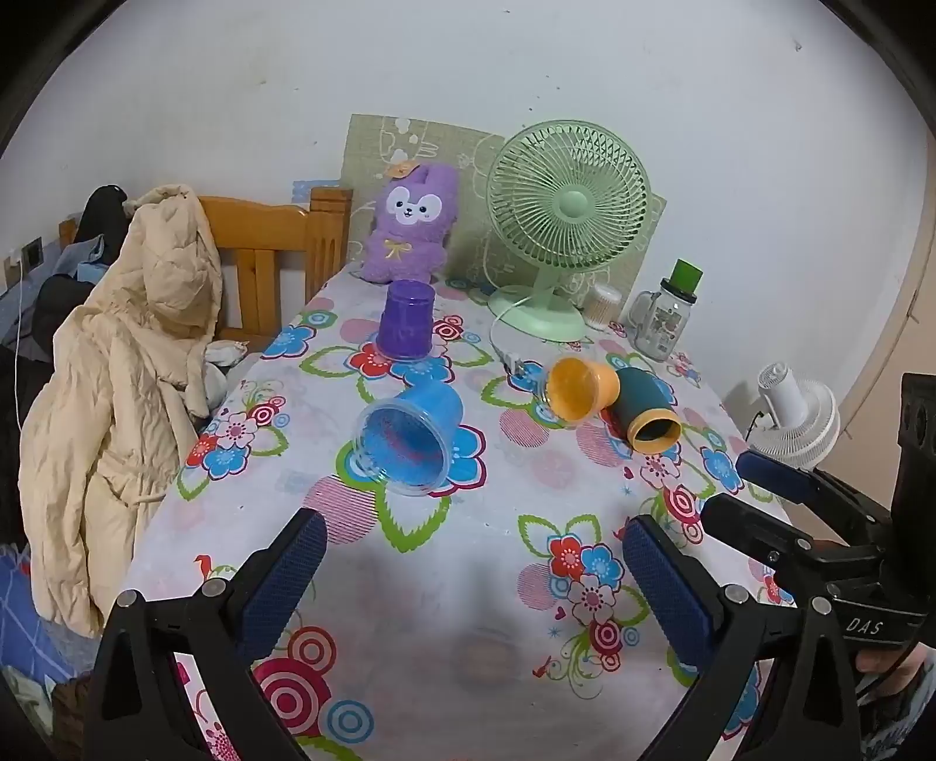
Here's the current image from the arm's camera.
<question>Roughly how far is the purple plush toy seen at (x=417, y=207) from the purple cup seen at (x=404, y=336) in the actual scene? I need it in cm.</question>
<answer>About 26.0 cm.</answer>
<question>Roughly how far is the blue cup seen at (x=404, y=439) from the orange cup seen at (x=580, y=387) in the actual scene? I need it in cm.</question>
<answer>About 20.1 cm.</answer>
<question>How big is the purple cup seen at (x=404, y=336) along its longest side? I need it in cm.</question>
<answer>About 9.2 cm.</answer>
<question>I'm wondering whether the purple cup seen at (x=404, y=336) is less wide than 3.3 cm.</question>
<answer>No.</answer>
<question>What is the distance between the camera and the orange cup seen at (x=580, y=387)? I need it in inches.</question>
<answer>About 15.0 in.</answer>
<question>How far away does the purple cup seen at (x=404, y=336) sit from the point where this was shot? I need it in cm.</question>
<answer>About 38.5 cm.</answer>
